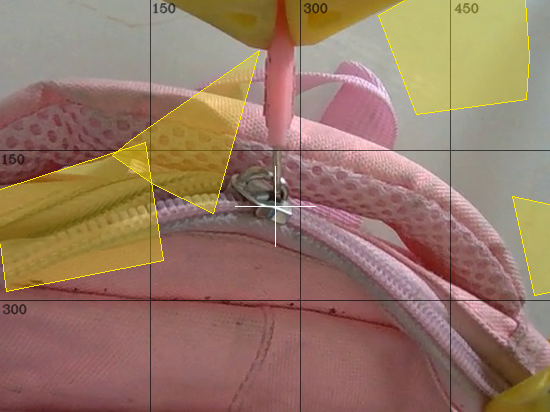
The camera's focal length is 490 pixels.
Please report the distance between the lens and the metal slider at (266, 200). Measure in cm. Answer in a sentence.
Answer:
Its depth is about 9.8 cm.
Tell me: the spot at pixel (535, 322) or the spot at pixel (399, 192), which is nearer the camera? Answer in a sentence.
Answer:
The nearer one is the spot at pixel (399, 192).
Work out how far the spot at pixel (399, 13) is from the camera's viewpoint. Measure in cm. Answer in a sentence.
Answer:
The depth is 17.5 cm.
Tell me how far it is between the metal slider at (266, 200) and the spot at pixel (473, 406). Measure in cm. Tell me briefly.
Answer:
Straight line: 5.9 cm.
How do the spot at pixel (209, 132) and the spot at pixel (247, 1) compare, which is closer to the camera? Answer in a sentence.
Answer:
The spot at pixel (247, 1) is nearer the lens.
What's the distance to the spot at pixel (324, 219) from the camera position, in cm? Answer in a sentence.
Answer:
Its depth is about 10.4 cm.
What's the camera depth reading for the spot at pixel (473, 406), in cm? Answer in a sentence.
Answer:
It's about 9.8 cm away.
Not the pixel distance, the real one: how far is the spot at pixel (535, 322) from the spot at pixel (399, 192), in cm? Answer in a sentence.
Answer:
It's about 12.1 cm.
